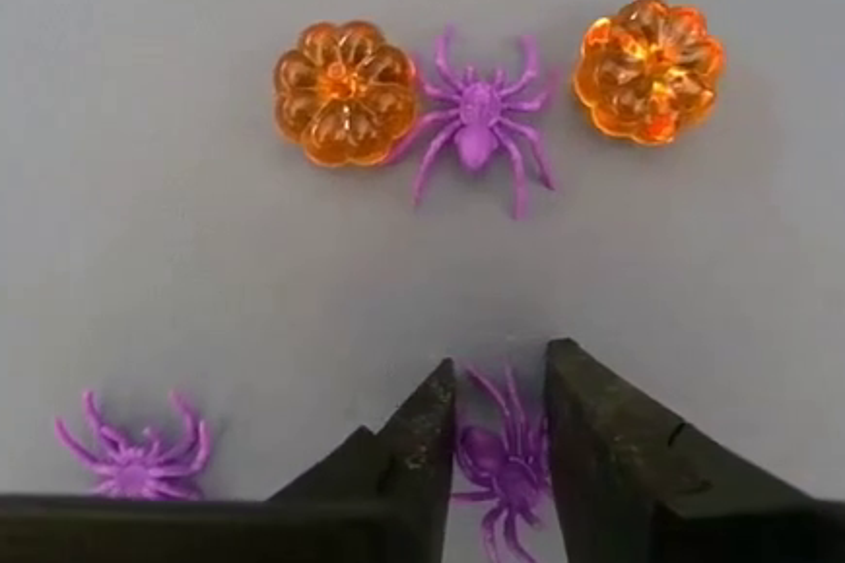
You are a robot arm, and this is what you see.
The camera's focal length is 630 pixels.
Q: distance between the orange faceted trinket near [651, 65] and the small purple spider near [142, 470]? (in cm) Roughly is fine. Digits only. 10
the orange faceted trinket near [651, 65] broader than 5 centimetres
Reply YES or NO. NO
